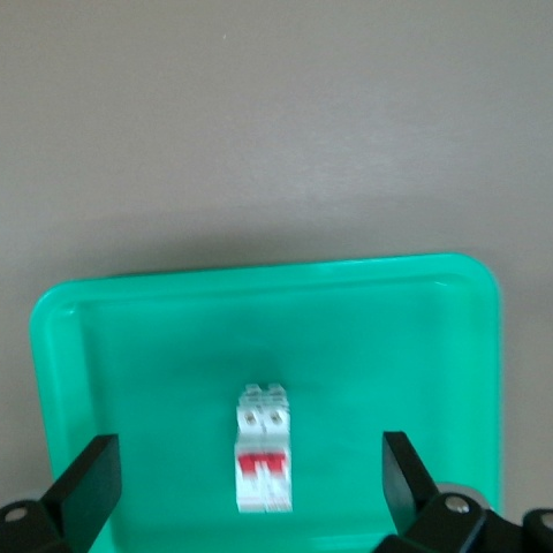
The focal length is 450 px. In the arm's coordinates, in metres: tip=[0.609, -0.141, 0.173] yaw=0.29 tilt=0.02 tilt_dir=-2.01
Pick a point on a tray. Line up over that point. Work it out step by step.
Tray: pixel (255, 277)
Where the gripper would land: (267, 327)
Error right in the picture: about -0.008 m
Error up in the picture: about 0.041 m
Picture right, in the arm's axes = (cos(yaw), sin(yaw)) = (cos(0.29), sin(0.29)) = (0.958, 0.286)
Picture up, in the arm's axes = (-sin(yaw), cos(yaw)) = (-0.286, 0.958)
Move = error right * picture right + error up * picture up = -0.008 * (0.958, 0.286) + 0.041 * (-0.286, 0.958) = (-0.019, 0.037) m
Goal = tip + move = (0.609, -0.141) + (-0.019, 0.037) = (0.590, -0.104) m
Distance to move = sqrt((-0.019)^2 + 0.037^2) = 0.042 m
Lined up already (within 0.02 m)? 0.042 >= 0.02, so no
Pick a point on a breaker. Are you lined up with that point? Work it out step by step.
Breaker: pixel (263, 461)
Where the gripper would land: (267, 327)
Error right in the picture: about -0.002 m
Error up in the picture: about -0.073 m
Picture right, in the arm's axes = (cos(yaw), sin(yaw)) = (cos(0.29), sin(0.29)) = (0.958, 0.286)
Picture up, in the arm's axes = (-sin(yaw), cos(yaw)) = (-0.286, 0.958)
Move = error right * picture right + error up * picture up = -0.002 * (0.958, 0.286) + (-0.073) * (-0.286, 0.958) = (0.019, -0.071) m
Goal = tip + move = (0.609, -0.141) + (0.019, -0.071) = (0.628, -0.212) m
Distance to move = sqrt(0.019^2 + (-0.071)^2) = 0.073 m
Lined up (within 0.02 m)? 0.073 >= 0.02, so no
